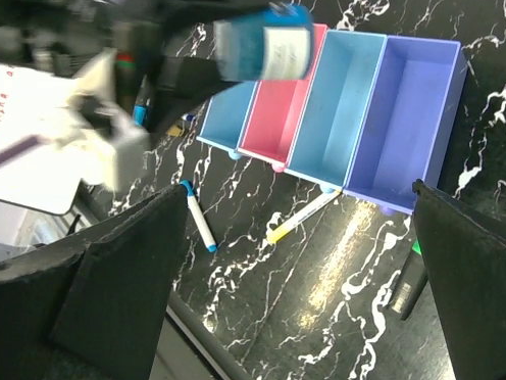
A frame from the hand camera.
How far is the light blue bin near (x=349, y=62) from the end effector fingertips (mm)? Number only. 375
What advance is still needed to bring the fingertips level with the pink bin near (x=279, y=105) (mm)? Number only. 292
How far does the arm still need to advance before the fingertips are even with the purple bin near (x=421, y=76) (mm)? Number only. 265
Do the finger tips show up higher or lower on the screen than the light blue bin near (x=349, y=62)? lower
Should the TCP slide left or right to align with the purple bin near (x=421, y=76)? right
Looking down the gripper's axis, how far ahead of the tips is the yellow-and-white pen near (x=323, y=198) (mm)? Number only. 184
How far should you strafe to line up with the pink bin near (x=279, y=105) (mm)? left: 27
